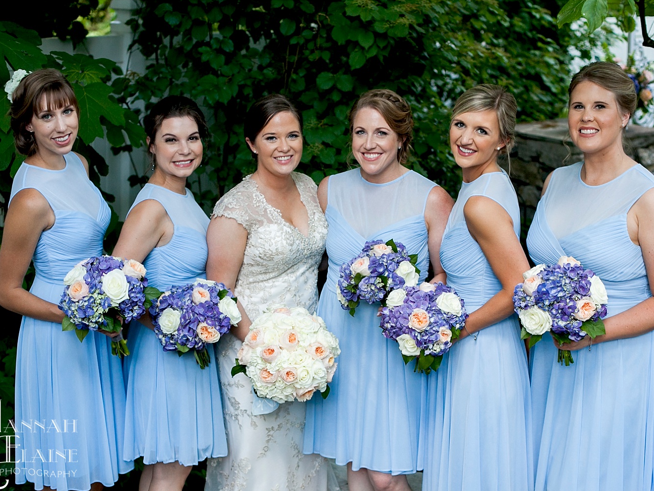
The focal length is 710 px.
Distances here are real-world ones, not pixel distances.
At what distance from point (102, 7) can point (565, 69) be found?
5680 mm

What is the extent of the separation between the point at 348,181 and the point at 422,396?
115cm

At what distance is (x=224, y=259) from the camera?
3.44 meters

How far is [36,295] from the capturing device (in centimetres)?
341

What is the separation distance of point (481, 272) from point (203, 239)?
4.36ft

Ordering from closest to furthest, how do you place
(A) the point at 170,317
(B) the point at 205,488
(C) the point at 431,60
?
1. (A) the point at 170,317
2. (B) the point at 205,488
3. (C) the point at 431,60

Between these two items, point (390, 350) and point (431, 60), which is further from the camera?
point (431, 60)

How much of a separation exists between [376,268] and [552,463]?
3.90 ft

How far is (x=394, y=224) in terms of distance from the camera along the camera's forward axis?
11.4 ft

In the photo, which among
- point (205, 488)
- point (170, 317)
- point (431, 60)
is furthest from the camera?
point (431, 60)

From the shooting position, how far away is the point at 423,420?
347cm

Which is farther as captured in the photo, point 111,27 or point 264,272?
point 111,27

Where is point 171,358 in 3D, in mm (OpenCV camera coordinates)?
(-736, 538, 3403)

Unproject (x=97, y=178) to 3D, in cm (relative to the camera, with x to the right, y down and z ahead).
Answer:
(-145, -43, 454)

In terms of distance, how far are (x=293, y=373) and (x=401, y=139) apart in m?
1.28

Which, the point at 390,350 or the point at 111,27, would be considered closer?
the point at 390,350

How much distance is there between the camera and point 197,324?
313 cm

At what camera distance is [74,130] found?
3.40m

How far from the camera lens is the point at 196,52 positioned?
493 cm

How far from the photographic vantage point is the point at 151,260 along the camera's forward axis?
3.39 metres

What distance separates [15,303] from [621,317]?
8.93 feet

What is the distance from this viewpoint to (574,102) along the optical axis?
3186 mm

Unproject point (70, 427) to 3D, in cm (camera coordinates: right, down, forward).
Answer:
(-121, 86, 339)
